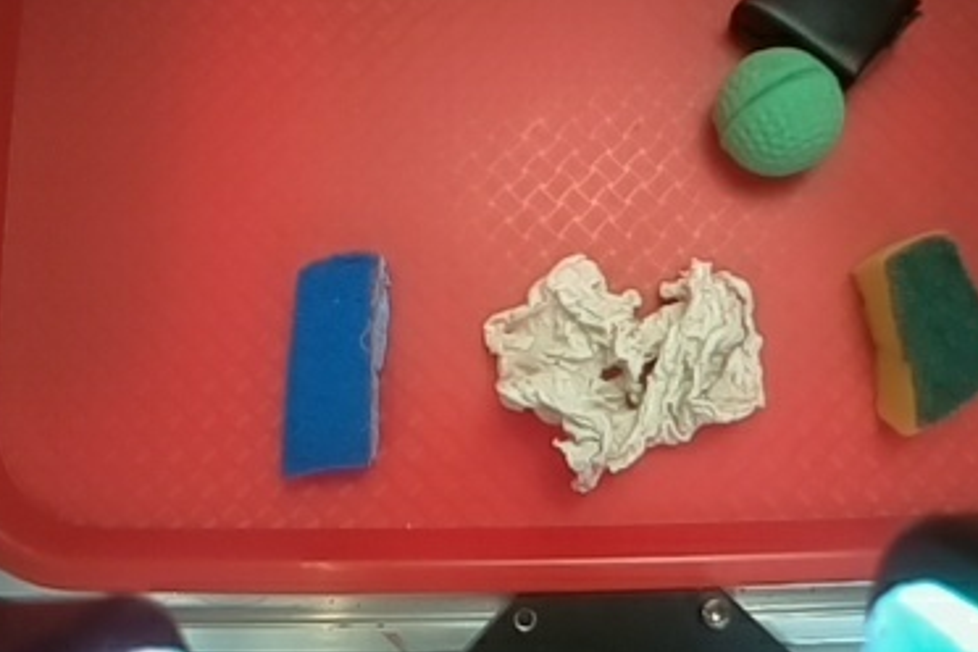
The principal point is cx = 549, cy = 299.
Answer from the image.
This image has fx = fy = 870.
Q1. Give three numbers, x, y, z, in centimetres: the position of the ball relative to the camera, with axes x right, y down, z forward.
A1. (7.2, -5.9, 27.1)

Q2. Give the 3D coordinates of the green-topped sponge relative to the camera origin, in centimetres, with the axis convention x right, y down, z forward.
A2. (12.2, 1.0, 27.0)

